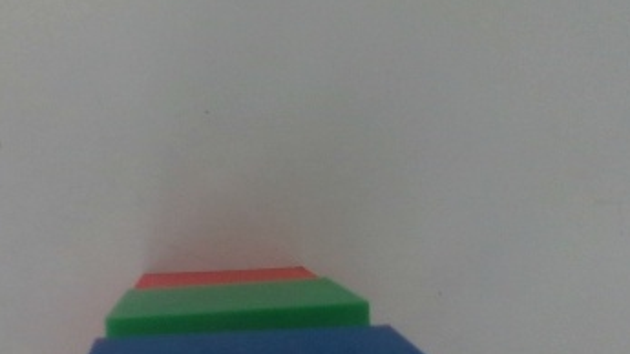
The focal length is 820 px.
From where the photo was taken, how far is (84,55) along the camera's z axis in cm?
24.8

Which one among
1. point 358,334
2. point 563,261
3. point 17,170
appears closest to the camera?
point 358,334

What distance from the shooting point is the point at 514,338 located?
26.1 cm

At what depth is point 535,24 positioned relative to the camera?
0.268 m

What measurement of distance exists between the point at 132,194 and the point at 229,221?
0.031 metres

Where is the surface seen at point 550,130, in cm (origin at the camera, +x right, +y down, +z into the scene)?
(7.3, -1.4, 26.6)

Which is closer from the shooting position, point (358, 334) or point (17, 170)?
point (358, 334)

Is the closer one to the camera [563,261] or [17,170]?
[17,170]

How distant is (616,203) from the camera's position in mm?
268

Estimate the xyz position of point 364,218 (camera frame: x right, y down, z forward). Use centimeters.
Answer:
(1.5, 1.3, 25.7)

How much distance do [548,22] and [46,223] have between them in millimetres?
167

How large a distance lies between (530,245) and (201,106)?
11.1cm

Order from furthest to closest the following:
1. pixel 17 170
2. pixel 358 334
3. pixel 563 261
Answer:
pixel 563 261 → pixel 17 170 → pixel 358 334

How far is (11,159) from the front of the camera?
244 mm

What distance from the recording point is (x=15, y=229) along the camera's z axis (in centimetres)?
24.2

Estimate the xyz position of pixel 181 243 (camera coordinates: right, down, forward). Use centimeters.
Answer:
(-4.1, 2.0, 24.8)

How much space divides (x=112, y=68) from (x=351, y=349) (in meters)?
0.142

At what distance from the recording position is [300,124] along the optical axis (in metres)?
0.256

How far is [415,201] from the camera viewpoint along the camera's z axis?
0.851ft

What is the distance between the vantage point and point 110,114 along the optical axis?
248 millimetres

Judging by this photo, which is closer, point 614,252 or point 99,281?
point 99,281

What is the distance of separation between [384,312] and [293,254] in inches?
1.33
